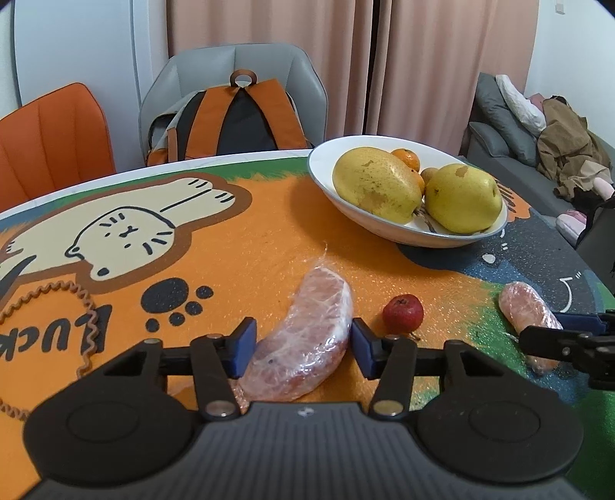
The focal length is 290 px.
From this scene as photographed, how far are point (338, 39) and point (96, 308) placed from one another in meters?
1.465

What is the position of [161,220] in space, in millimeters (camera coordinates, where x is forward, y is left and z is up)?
(247, 136, 34)

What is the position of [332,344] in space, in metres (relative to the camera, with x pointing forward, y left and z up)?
(0.125, -0.013, -0.040)

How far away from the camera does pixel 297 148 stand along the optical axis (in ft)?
1.845

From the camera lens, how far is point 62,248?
0.211 m

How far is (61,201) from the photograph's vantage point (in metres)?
0.281

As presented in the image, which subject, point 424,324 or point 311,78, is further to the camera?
point 311,78

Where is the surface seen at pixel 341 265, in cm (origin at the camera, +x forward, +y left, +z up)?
(21.3, -2.8, -0.7)

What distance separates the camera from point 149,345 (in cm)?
8.7

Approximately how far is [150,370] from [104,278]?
164 millimetres

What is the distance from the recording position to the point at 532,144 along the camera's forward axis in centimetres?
131.6

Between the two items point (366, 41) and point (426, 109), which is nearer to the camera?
point (366, 41)

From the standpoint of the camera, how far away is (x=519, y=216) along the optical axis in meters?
0.293

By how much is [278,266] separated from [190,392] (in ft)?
0.359

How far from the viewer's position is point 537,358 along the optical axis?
0.446 feet

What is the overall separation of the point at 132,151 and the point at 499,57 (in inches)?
89.52

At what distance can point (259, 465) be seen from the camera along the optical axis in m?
0.042

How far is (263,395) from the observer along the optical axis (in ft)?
0.380

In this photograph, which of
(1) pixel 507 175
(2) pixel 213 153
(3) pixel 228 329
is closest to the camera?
(3) pixel 228 329

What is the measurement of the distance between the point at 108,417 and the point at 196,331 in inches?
4.68

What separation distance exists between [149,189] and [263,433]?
1.038 ft

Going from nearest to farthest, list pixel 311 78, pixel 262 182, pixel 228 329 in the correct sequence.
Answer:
pixel 228 329 < pixel 262 182 < pixel 311 78

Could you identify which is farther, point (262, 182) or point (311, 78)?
point (311, 78)
